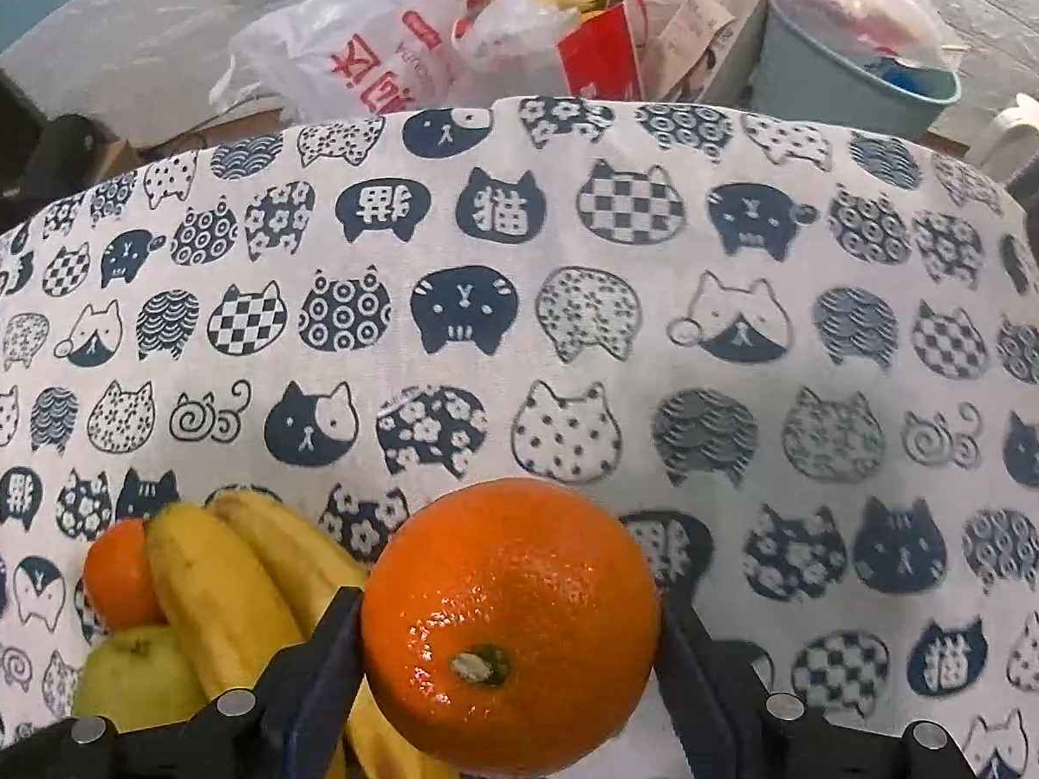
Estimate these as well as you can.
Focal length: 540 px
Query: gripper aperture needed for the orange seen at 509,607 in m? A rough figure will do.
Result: Approximately 0.06 m.
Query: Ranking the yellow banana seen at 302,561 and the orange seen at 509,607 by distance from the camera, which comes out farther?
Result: The yellow banana sits farther back.
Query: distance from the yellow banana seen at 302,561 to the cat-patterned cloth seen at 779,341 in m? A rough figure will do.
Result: My estimate is 0.18 m.
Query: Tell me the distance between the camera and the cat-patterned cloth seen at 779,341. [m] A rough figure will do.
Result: 0.18 m from the camera.
